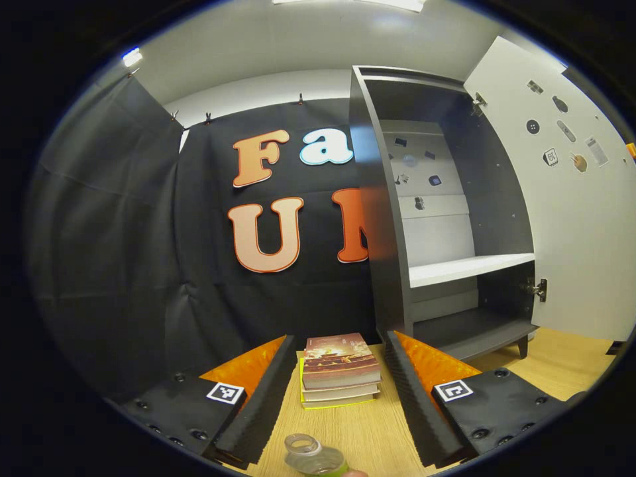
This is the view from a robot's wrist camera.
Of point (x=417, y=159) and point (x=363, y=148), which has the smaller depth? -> point (x=363, y=148)
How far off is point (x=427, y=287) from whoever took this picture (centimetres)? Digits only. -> 55.0
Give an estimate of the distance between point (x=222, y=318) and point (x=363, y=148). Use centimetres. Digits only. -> 91.1
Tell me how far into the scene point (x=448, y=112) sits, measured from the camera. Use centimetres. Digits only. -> 53.5
